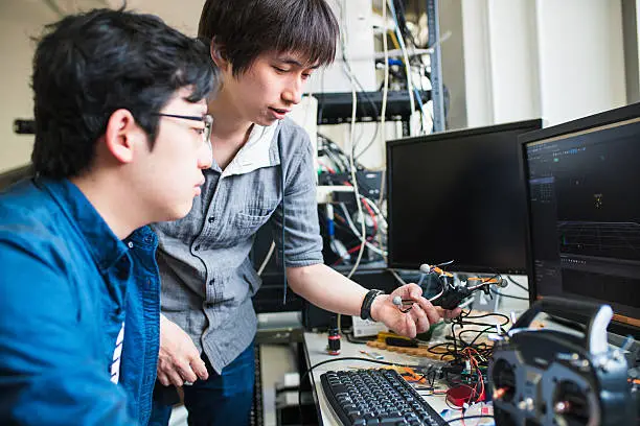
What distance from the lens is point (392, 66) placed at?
1.83 meters

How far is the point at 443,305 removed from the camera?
105 centimetres

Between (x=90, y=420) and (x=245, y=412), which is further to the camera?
(x=245, y=412)

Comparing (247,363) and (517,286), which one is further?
(517,286)

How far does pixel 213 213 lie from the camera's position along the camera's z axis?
1152 millimetres

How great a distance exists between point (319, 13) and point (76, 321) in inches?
31.2

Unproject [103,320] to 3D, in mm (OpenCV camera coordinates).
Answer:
(-339, 167, 751)

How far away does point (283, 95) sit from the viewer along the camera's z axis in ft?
3.50

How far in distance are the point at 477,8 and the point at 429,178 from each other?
2.66ft

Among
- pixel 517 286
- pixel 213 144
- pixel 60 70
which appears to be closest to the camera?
pixel 60 70

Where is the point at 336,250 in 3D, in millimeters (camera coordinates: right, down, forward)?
(55, 127, 1646)

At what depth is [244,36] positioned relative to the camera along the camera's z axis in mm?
1036

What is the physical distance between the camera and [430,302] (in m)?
1.07

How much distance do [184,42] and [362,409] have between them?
68cm

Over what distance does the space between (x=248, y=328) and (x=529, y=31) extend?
140cm

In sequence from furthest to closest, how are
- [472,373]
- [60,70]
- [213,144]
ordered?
[213,144]
[472,373]
[60,70]

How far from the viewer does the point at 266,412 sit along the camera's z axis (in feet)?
5.86

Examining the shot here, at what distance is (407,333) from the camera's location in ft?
3.63

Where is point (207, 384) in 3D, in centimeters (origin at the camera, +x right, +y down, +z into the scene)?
(-29, 45, 125)

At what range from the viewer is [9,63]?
2947 millimetres

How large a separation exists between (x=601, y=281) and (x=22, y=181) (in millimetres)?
1025

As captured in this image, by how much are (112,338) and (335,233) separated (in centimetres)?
103

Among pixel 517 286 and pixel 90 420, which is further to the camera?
pixel 517 286
